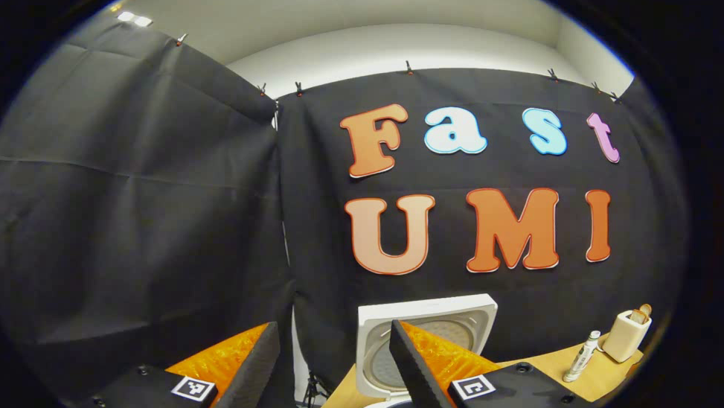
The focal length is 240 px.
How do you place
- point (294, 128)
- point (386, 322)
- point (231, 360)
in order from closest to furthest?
point (231, 360), point (386, 322), point (294, 128)

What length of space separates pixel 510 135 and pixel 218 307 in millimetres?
1188

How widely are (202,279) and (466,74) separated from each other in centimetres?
129.6

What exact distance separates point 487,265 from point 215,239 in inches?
33.80

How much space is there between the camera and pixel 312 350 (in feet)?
2.890

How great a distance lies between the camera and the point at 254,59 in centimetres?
129.8

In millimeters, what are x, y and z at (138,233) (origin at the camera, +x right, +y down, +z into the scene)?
(-475, 58, 339)

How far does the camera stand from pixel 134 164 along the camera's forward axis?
0.344 m

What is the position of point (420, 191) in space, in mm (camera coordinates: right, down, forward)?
(205, -50, 811)

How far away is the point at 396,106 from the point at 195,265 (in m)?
0.952

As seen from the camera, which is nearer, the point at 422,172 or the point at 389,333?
the point at 389,333

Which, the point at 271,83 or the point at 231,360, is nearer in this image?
the point at 231,360

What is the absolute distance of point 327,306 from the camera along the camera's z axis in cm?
91.1

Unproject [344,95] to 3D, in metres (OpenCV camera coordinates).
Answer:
(-0.062, -0.566, 0.988)

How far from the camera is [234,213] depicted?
0.689 metres

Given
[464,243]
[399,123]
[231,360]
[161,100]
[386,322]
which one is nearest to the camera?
[231,360]

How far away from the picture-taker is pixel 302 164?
1.010 meters

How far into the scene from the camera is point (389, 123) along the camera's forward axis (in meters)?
0.893

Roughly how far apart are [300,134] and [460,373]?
111.4 centimetres

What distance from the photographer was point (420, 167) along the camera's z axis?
0.827 metres

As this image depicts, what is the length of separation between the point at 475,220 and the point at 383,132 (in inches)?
19.56

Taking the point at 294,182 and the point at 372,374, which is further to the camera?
the point at 294,182

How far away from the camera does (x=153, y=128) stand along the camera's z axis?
400 mm
